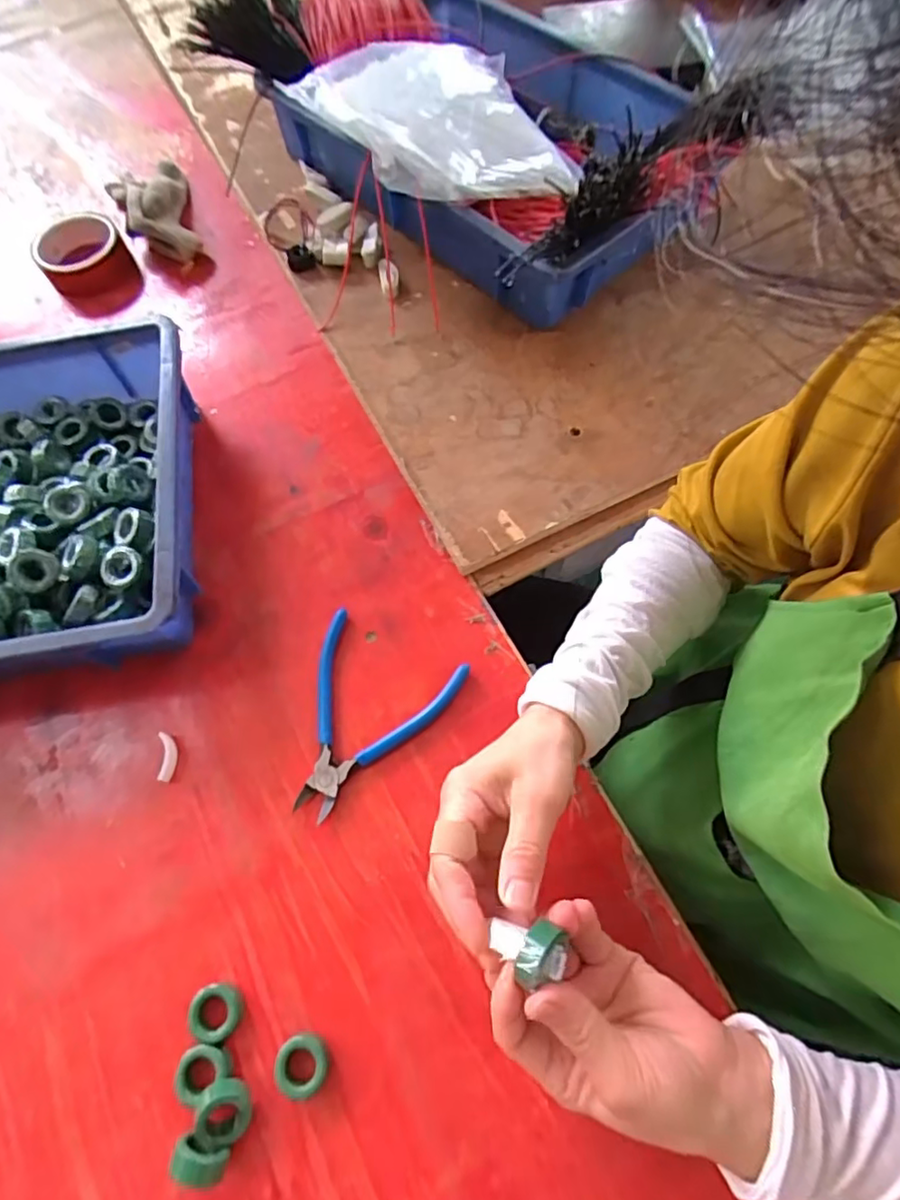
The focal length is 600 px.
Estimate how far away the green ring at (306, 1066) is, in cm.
36.0
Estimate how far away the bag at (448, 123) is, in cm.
59.5
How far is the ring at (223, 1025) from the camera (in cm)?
37.4
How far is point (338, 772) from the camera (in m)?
0.439
